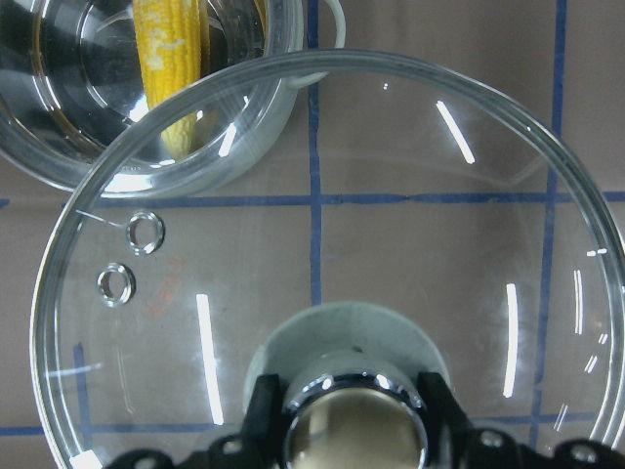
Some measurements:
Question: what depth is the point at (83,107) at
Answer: 15.3 inches

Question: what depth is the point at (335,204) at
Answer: 17.7 inches

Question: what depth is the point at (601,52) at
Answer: 17.1 inches

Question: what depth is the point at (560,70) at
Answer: 17.2 inches

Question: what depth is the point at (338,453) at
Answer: 4.8 inches

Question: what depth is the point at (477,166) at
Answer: 17.6 inches

